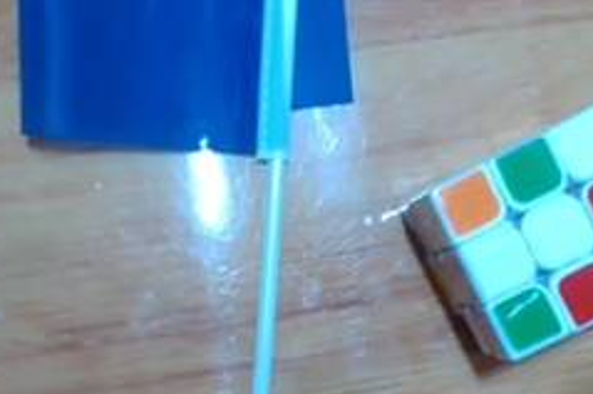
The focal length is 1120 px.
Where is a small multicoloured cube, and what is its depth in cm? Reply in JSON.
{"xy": [542, 226], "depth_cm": 31.6}
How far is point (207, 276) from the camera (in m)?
0.375
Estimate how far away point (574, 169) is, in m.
0.315
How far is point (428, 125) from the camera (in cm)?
37.1
